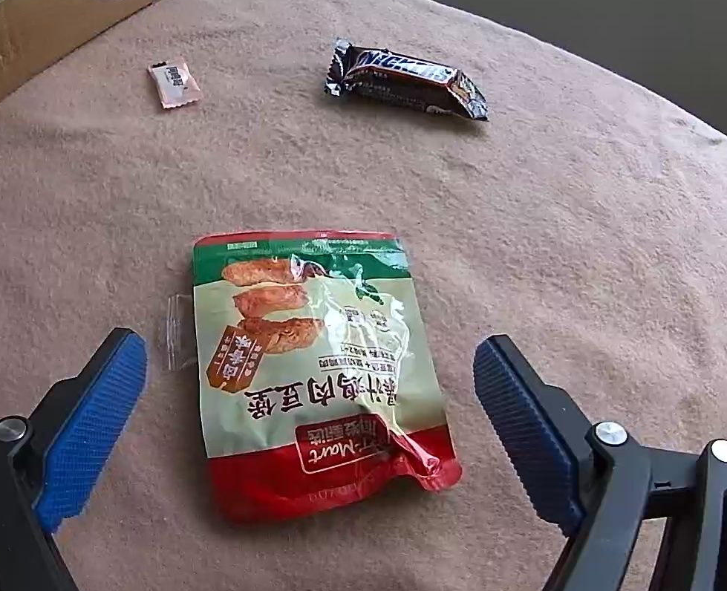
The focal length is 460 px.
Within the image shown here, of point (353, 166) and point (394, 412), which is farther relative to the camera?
point (353, 166)

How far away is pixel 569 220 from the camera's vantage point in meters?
0.20

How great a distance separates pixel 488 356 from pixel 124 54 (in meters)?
0.26

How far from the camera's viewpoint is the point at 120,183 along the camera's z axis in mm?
172

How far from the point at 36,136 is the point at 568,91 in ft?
1.03

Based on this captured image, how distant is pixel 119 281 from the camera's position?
150mm

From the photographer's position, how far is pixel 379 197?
0.618 feet

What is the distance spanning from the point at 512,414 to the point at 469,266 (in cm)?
8.7

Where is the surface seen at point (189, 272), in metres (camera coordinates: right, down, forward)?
(-0.062, -0.007, 0.156)

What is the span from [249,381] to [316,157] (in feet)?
0.37

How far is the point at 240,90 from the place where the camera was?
0.22 meters

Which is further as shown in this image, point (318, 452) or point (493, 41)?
point (493, 41)

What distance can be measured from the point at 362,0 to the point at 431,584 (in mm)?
343

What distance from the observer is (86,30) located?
0.721 ft

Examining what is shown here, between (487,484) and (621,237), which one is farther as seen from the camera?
(621,237)

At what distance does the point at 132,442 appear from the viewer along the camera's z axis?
124 millimetres

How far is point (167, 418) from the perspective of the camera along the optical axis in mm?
130

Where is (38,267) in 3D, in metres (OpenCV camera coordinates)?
(-0.125, -0.006, 0.145)

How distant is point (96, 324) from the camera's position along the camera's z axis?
140mm

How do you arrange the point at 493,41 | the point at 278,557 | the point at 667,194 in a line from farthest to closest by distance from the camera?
the point at 493,41
the point at 667,194
the point at 278,557

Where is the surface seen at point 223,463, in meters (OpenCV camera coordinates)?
(-0.036, 0.048, 0.116)

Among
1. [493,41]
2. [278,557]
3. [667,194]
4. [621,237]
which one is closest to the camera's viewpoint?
[278,557]

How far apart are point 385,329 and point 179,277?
0.07 meters
